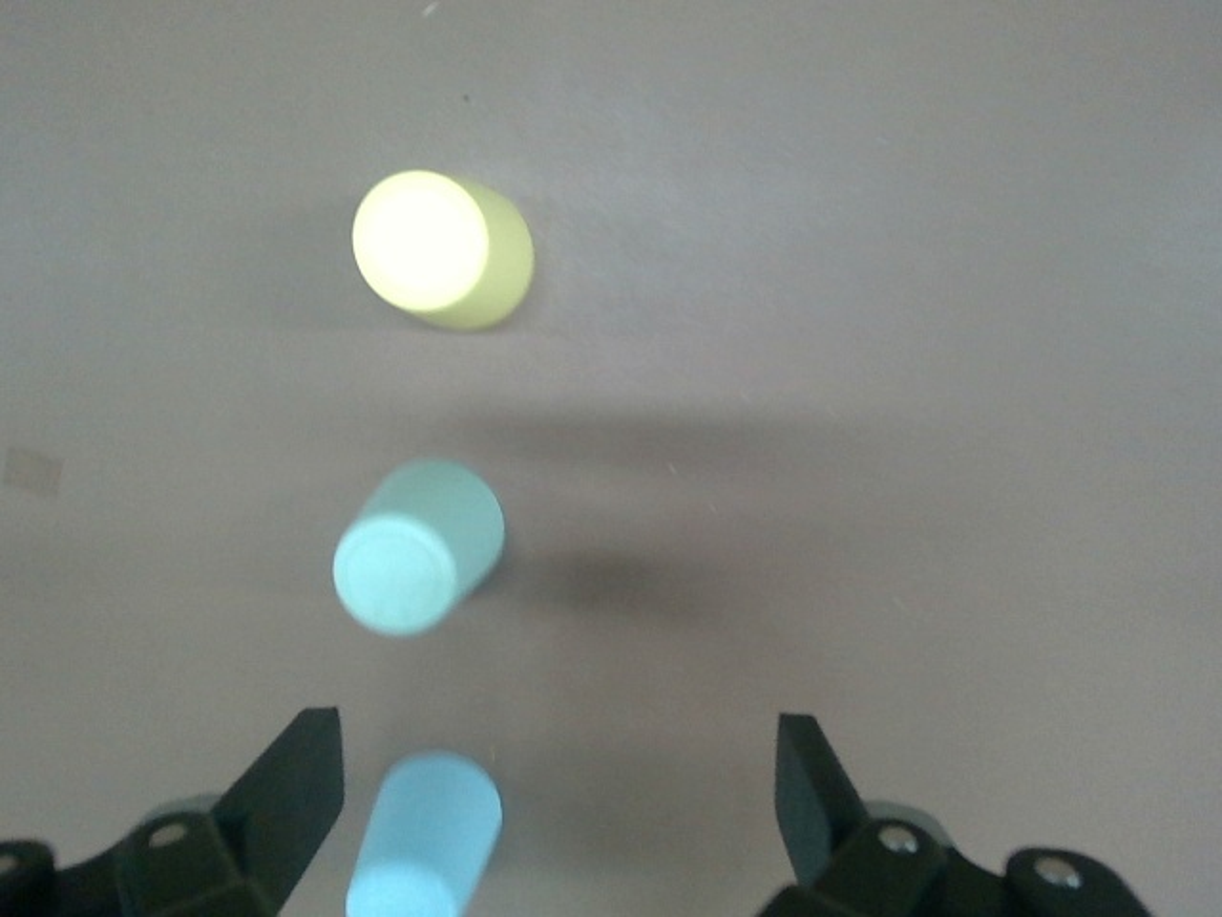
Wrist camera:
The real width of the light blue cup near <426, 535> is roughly 6 cm.
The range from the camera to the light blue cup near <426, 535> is 32 cm.
